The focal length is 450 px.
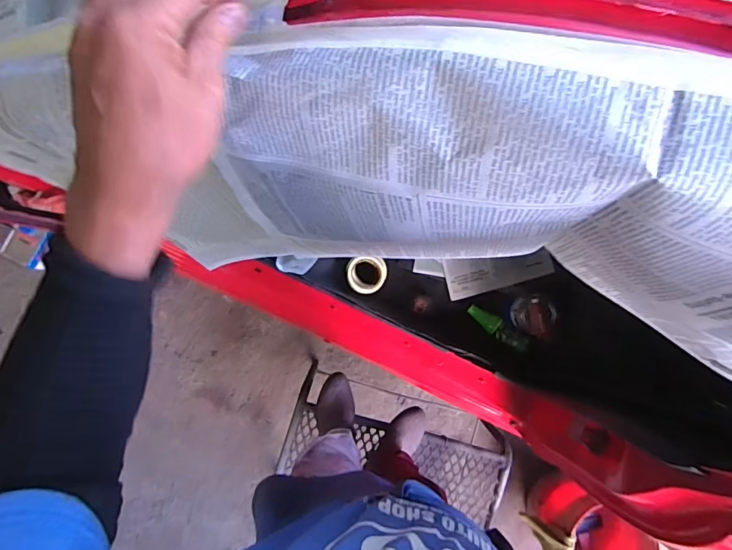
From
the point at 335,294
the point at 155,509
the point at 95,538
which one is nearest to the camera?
the point at 95,538

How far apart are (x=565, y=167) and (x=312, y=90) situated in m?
0.143

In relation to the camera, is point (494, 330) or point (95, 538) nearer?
point (95, 538)

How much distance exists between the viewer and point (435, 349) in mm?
1196

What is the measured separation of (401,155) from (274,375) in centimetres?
166.0

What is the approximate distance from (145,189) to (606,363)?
0.970 m

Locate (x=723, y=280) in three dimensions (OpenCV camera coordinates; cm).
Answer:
(21.8, 0.3, 27.6)

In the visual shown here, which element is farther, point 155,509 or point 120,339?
point 155,509

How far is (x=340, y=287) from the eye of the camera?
1215 millimetres

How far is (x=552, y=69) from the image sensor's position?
8.76 inches

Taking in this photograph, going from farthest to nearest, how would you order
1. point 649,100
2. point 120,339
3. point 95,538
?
point 120,339 → point 95,538 → point 649,100

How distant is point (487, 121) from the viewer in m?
0.236

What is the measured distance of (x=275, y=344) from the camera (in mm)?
1815

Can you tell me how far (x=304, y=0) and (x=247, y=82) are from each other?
65 mm

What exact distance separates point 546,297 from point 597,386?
28.8 cm

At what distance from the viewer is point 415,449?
1.343 m

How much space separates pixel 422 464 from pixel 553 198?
4.154ft

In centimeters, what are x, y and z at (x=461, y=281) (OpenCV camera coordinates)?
(27.4, 1.8, 129.9)

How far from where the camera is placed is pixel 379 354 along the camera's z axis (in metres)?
1.232

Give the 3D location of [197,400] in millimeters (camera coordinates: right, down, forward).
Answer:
(-660, 491, 1775)

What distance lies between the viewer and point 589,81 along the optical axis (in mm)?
219

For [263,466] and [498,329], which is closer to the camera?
[498,329]

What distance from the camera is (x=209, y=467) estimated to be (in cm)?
179.8
